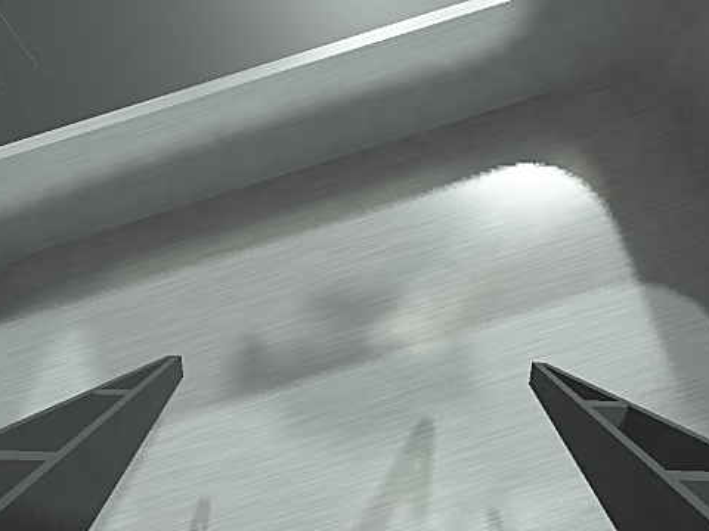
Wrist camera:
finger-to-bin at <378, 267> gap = 48 millimeters
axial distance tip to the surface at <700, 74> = 56 millimeters
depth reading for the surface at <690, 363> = 134 millimeters
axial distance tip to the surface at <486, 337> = 37 millimeters
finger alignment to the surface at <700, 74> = 110 millimeters right, then 77 millimeters up
